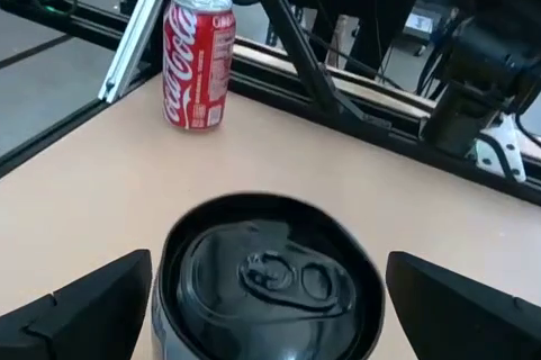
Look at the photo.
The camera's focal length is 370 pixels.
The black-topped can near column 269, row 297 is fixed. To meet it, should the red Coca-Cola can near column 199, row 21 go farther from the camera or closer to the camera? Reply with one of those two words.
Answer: closer
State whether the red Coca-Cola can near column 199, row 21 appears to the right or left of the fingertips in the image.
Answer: left
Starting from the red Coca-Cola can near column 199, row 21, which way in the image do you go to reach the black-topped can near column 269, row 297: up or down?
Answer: down
